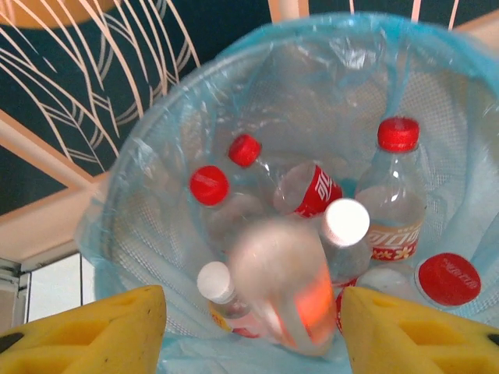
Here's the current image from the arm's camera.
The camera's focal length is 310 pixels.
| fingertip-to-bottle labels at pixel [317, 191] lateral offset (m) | right: 0.068 |
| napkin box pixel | Not in frame |
